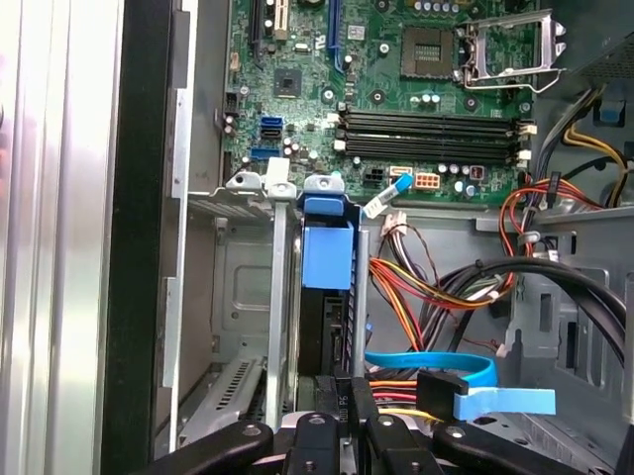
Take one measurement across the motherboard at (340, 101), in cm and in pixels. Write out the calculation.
Physical size ≈ 24.2 cm
Edges: (225, 100), (531, 103)
Size in the image = sqrt((531 - 225)^2 + (103 - 100)^2) = 306 px
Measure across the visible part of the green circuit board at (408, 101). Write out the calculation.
Physical size ≈ 23.4 cm
Edges: (234, 99), (530, 103)
Size in the image = sqrt((530 - 234)^2 + (103 - 99)^2) = 296 px
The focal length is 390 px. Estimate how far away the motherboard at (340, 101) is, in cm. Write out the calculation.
Distance from the camera = focal length * physical size / size in the image = 390 * 24.2 / 306 = 30.8 cm
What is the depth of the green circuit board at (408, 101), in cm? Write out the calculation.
Distance from the camera = focal length * physical size / size in the image = 390 * 23.4 / 296 = 30.8 cm
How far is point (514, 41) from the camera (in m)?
0.310
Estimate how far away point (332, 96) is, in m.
0.307
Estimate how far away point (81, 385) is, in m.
0.323
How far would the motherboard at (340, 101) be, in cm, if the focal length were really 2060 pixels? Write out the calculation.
Distance from the camera = focal length * physical size / size in the image = 2060 * 24.2 / 306 = 162.9 cm
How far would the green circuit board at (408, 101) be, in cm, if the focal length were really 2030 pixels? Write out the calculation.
Distance from the camera = focal length * physical size / size in the image = 2030 * 23.4 / 296 = 160.5 cm
